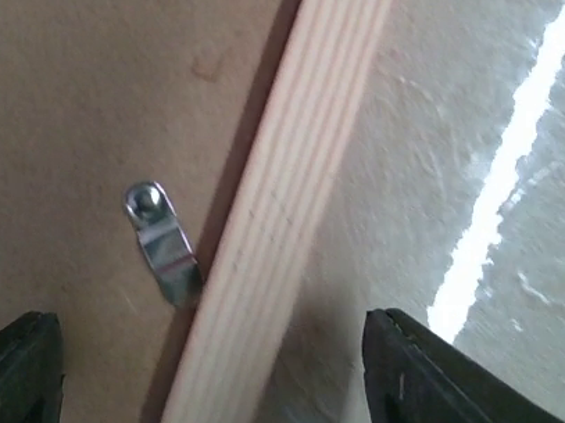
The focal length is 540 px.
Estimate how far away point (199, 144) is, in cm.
10.3
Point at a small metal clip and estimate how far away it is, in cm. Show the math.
Position in the image: (165, 246)
Edge pixels: (136, 185), (192, 304)
Size in the image = sqrt((192 - 136)**2 + (304 - 185)**2) = 132 px
Actual size ~ 2.4 cm
Distance from the camera = focal length * actual size / size in the image = 540 * 2.4 / 132 = 9.8 cm
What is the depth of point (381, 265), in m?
0.103
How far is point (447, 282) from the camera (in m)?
0.102
